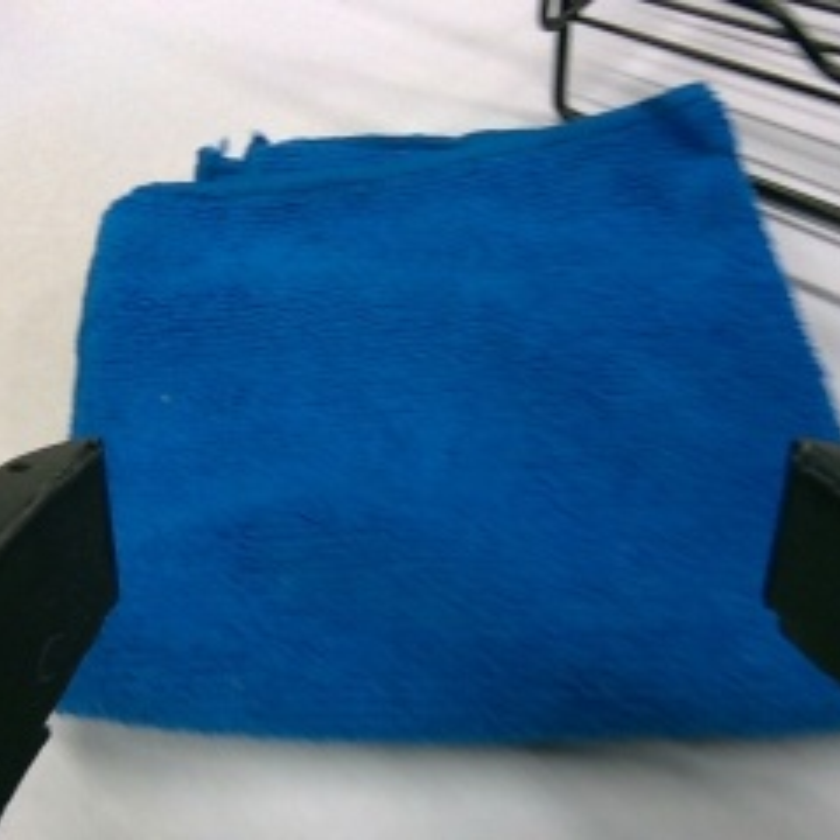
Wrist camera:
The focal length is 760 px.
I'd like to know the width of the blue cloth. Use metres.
0.161 m

